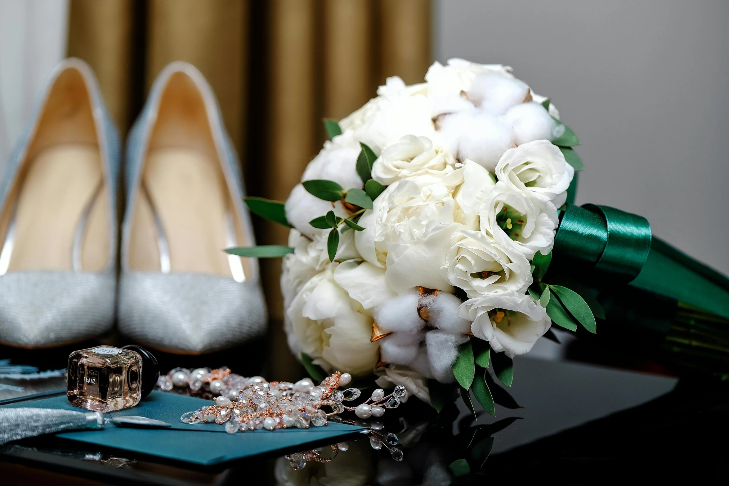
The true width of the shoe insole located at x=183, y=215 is 2 in.
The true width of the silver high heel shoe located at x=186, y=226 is 3 in.
